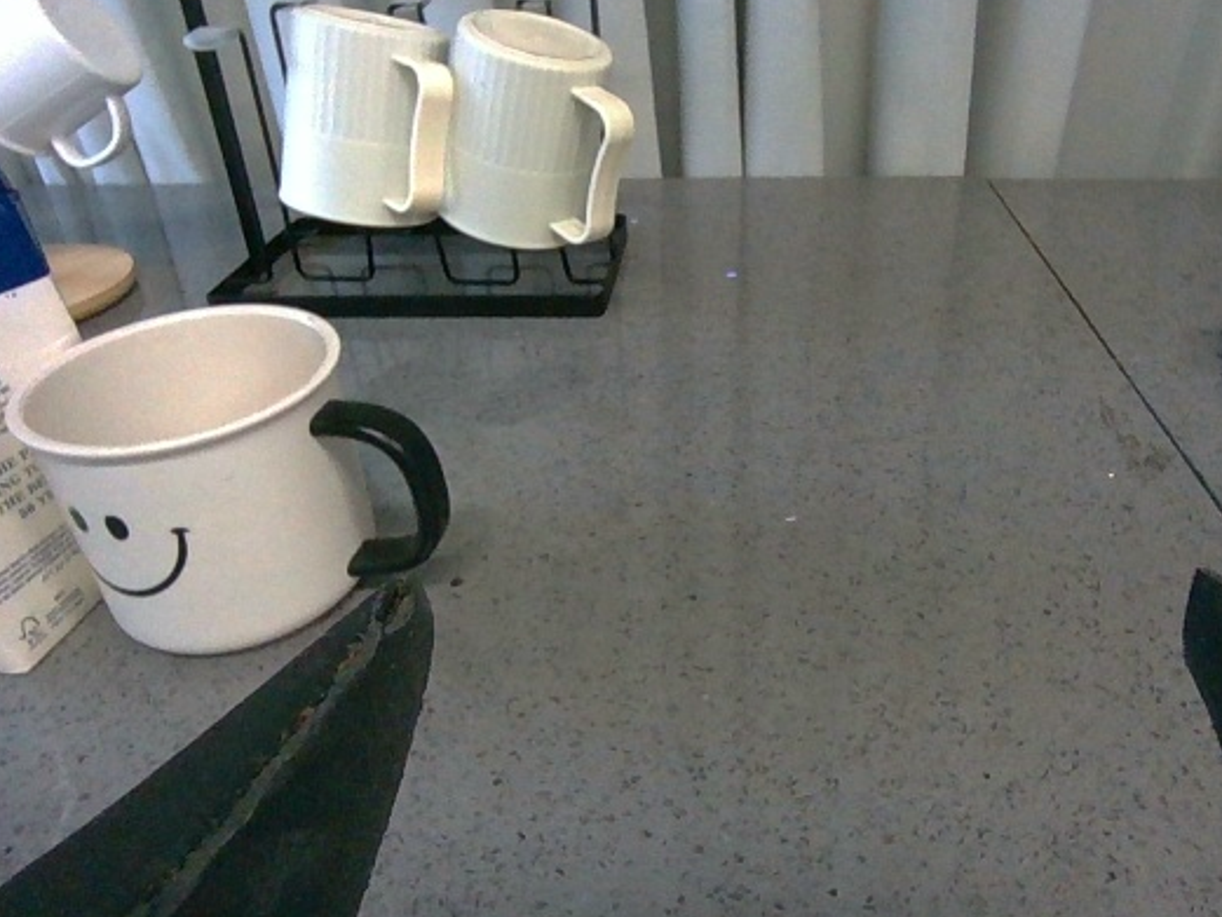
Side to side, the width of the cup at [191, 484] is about 9 cm.
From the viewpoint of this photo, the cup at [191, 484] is 26 cm away.
